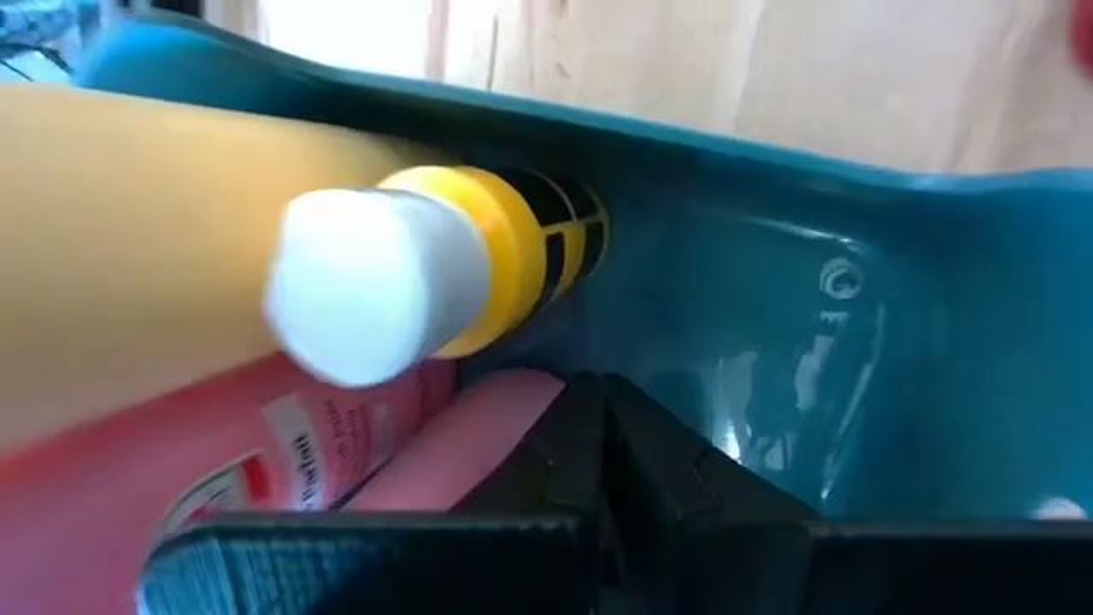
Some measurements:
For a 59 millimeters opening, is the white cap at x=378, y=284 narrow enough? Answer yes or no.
Yes.
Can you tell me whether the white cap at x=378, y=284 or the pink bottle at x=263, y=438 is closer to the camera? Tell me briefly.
The white cap is closer.
